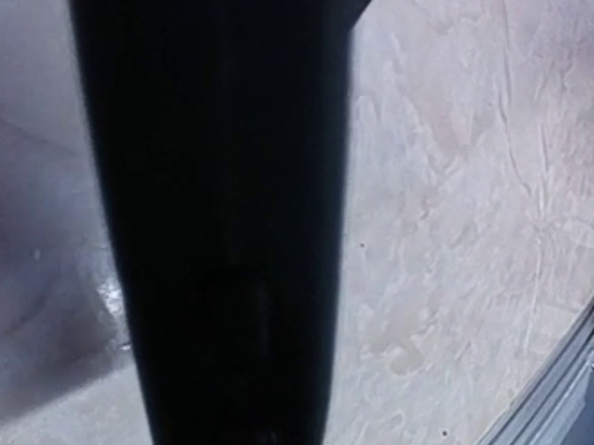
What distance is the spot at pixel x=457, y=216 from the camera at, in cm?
Depth: 29.1 centimeters.

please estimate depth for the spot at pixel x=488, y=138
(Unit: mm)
Roughly 305 millimeters.

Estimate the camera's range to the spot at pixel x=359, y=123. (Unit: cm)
The depth is 22.2 centimeters.

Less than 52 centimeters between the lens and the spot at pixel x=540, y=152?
Yes

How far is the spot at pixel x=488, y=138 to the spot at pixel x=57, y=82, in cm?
Roughly 22.6 centimeters.

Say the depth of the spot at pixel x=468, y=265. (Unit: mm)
Roughly 310 millimeters from the viewpoint.

